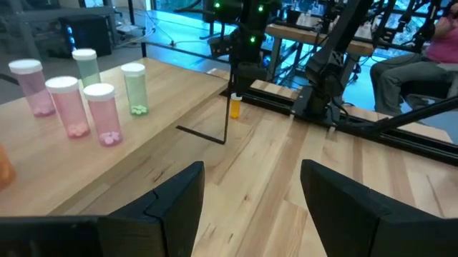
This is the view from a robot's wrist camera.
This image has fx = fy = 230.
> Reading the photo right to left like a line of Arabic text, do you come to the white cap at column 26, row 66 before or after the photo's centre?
After.
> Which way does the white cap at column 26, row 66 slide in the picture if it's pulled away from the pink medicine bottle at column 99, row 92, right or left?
Left.
